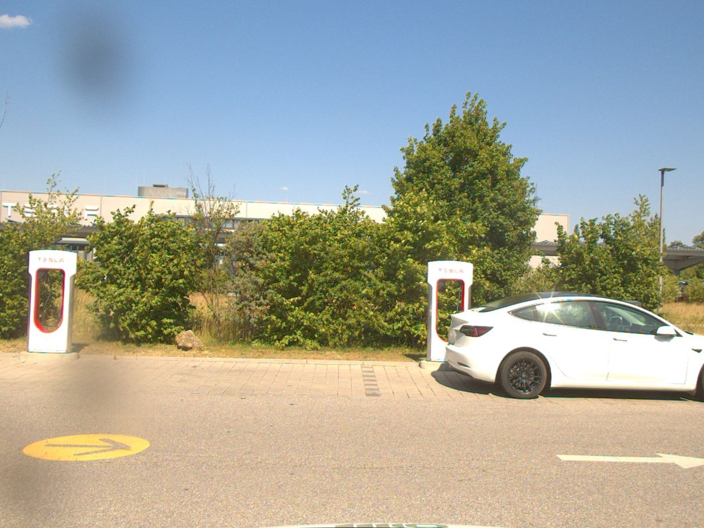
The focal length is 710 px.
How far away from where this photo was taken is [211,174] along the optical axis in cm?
1483

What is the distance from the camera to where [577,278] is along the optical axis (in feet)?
49.3

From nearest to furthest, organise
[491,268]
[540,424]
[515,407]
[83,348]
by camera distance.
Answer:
[540,424] < [515,407] < [83,348] < [491,268]

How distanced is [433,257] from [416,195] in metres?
1.34

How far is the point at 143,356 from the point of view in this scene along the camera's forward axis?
12585 mm

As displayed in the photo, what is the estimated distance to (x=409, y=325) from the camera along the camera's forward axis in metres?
15.1

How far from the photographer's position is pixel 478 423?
25.8ft

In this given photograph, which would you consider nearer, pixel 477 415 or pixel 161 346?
pixel 477 415

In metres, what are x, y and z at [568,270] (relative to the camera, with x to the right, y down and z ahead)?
(4.58, 0.13, 15.03)

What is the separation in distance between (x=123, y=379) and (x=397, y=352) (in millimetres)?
5781

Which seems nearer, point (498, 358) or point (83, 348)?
point (498, 358)

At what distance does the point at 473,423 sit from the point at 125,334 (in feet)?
29.6

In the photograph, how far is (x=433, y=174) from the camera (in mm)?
18024

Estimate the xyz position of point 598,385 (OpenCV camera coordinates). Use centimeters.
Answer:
(352, 165, 1013)

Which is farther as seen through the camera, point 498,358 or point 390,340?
point 390,340

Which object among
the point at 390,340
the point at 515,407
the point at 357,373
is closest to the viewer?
the point at 515,407

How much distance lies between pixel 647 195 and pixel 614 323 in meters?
29.2

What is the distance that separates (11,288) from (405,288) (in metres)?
8.12

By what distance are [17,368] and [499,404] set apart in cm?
763

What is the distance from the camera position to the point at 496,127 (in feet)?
58.6

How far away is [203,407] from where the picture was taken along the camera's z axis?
8578mm

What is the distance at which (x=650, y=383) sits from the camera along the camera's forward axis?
10134 mm

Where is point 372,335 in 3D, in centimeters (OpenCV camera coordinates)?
(44, 145, 1517)
